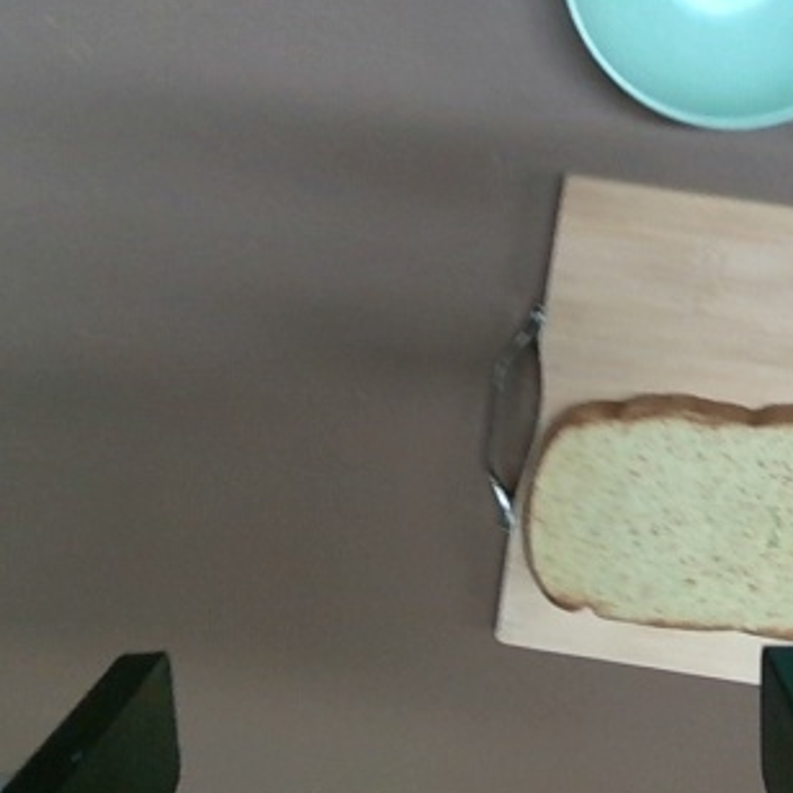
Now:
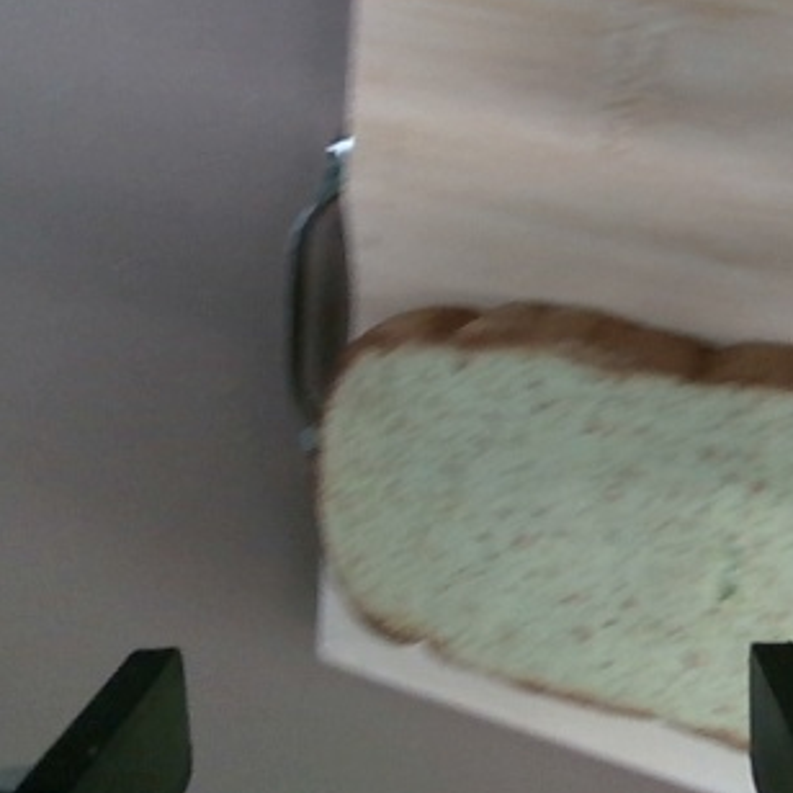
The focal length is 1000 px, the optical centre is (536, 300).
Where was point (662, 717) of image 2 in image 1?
[736, 626]
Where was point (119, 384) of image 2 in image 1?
[356, 476]
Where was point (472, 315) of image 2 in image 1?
[620, 403]
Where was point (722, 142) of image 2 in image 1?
[755, 303]
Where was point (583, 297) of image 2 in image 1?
[679, 389]
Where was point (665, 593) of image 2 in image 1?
[736, 551]
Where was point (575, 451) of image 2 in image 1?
[686, 474]
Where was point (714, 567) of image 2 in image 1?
[766, 528]
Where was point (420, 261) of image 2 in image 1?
[584, 377]
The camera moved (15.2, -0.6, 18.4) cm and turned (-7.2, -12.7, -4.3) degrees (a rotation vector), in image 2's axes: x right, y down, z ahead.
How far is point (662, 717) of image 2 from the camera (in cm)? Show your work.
In image 1: (736, 626)
Lens distortion: small
Without the rotation = (736, 626) rotated by (7.2, 12.7, 4.3) degrees = (948, 532)
Shift in x = 948 − 662 = 286 px
Pixels from centre = 948 − 536 = 412 px
Depth = (focal length × move right − pixels from centre × move ahead) / shift = (1000 × 15.2 − 412 × 18.4) / 286 = (15200 − 7580.8) / 286 = 7619.2 / 286 = 26.6 cm
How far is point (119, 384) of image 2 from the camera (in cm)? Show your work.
In image 1: (356, 476)
Lens distortion: small
Without the rotation = (356, 476) rotated by (7.2, 12.7, 4.3) degrees = (573, 341)
Shift in x = 573 − 119 = 454 px
Pixels from centre = 573 − 536 = 37 px
Depth = (focal length × move right − pixels from centre × move ahead) / shift = (1000 × 15.2 − 37 × 18.4) / 454 = (15200 − 680.8) / 454 = 14519.2 / 454 = 32.0 cm
